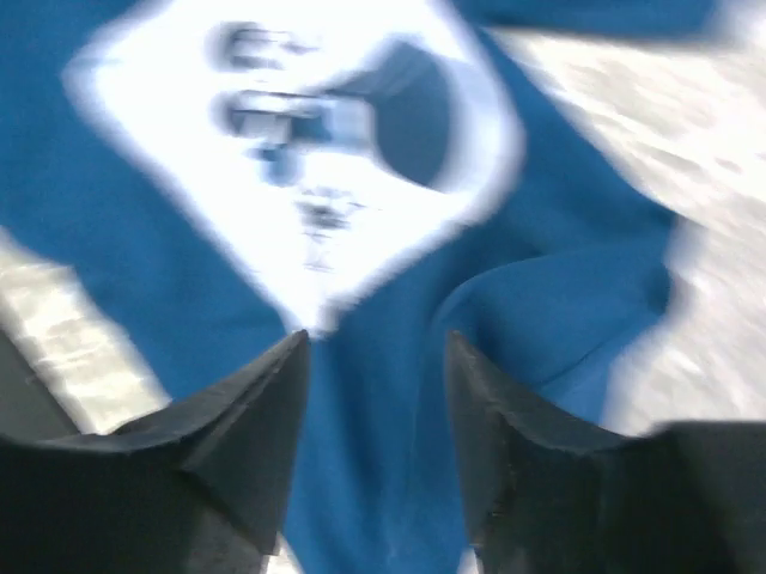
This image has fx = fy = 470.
[request] If the blue fabric at pixel (552,286) were slid sideways to the nearer side edge of the photo, which edge would it reach, left or right?
[reply] right
[request] Suppose the image is cut in two down the middle and only the left piece is saved. Is the part of the blue fabric at pixel (552,286) in the saved piece?
[reply] no
